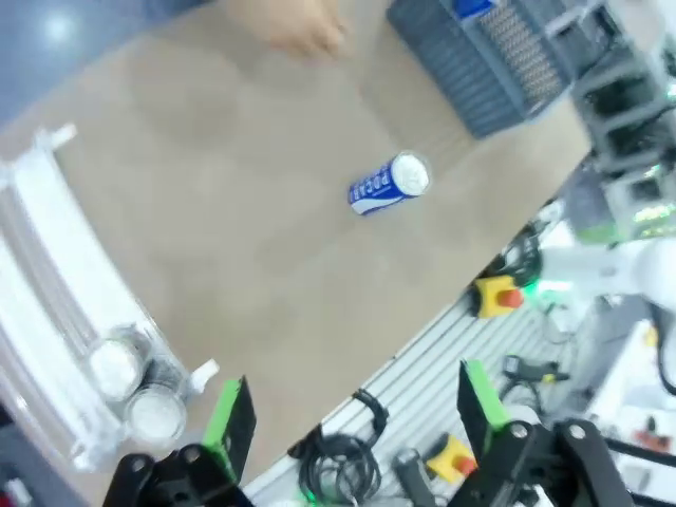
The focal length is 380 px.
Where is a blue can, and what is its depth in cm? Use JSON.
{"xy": [390, 182], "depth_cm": 42.4}
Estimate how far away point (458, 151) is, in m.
0.602
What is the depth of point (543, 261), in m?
0.824
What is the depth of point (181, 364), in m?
0.431
